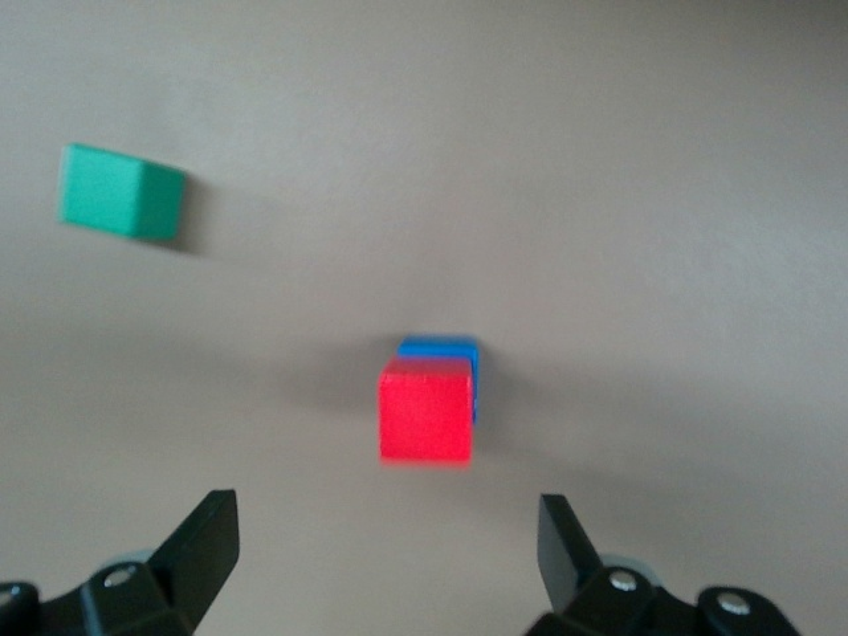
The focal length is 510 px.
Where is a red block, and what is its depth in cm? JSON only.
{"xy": [425, 394], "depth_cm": 26.3}
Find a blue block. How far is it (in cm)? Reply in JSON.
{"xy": [428, 345], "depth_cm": 33.1}
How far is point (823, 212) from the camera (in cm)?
33.5
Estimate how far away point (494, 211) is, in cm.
34.7
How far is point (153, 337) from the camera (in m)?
0.372
